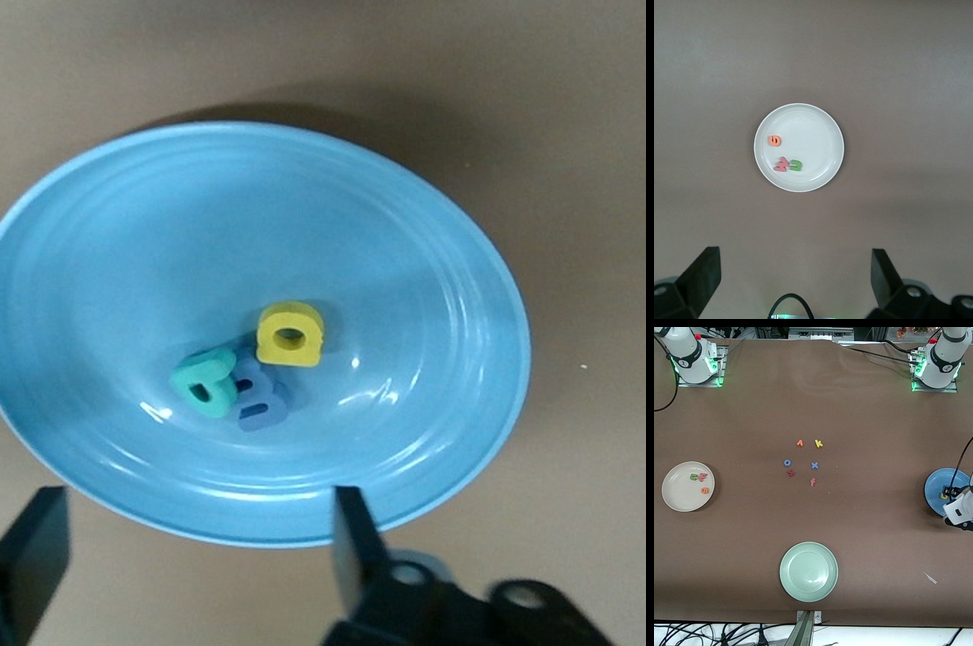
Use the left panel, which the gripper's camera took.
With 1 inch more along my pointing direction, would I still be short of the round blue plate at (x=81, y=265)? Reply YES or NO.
YES
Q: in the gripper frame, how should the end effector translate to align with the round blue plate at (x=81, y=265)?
The horizontal and vertical correction to target the round blue plate at (x=81, y=265) is 1.8 inches to the left and 2.6 inches up.
